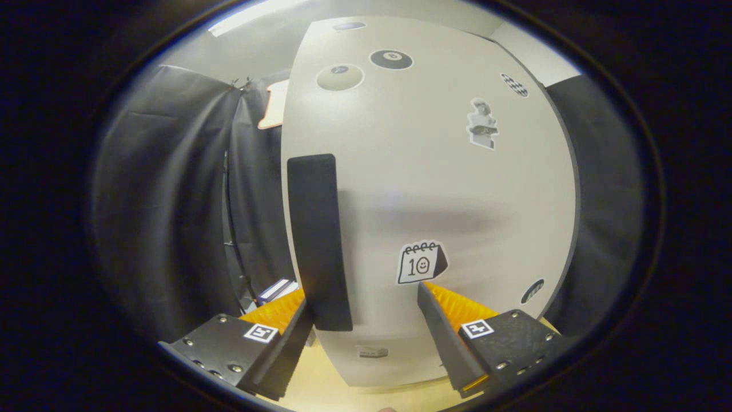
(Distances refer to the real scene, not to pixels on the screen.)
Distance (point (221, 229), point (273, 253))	31 cm.
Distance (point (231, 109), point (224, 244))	81 cm.
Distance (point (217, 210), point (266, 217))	29 cm.
